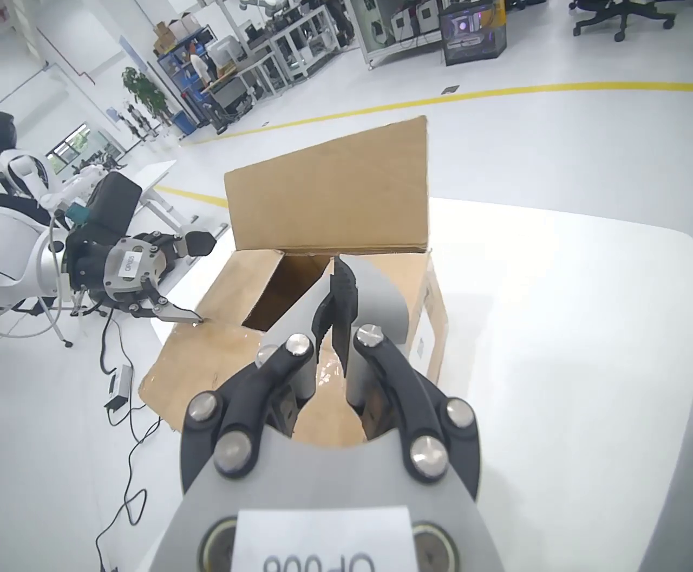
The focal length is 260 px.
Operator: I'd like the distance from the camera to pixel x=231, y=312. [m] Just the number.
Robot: 0.32
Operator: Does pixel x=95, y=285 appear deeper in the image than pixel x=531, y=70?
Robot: No.
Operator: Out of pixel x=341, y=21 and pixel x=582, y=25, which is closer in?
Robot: pixel x=582, y=25
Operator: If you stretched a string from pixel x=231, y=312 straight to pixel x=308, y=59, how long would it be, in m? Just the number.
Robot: 5.21
